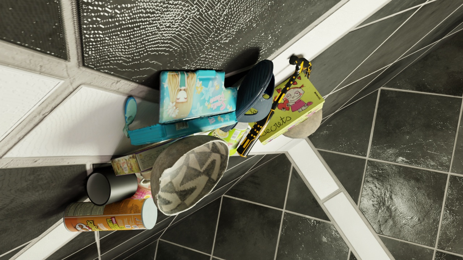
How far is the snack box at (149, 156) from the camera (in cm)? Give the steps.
Edge pixels: (110, 162), (180, 138)
Physical size ~ 16.2 cm
Size in the image = sqrt((180 - 110)**2 + (162 - 138)**2) = 74 px
Focal length ~ 330 px
Distance from the camera = focal length * physical size / size in the image = 330 * 16.2 / 74 = 72.2 cm
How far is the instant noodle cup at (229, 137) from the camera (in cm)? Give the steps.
Edge pixels: (208, 134), (250, 128)
Physical size ~ 12.3 cm
Size in the image = sqrt((250 - 208)**2 + (134 - 128)**2) = 42 px
Distance from the camera = focal length * physical size / size in the image = 330 * 12.3 / 42 = 96.6 cm
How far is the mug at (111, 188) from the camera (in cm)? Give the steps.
Edge pixels: (85, 186), (137, 186)
Physical size ~ 12.4 cm
Size in the image = 137 - 85 = 52 px
Distance from the camera = focal length * physical size / size in the image = 330 * 12.4 / 52 = 78.7 cm
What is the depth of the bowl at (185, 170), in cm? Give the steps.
Edge pixels: (153, 201), (226, 143)
Physical size ~ 18.2 cm
Size in the image = sqrt((226 - 153)**2 + (201 - 143)**2) = 93 px
Distance from the camera = focal length * physical size / size in the image = 330 * 18.2 / 93 = 64.6 cm
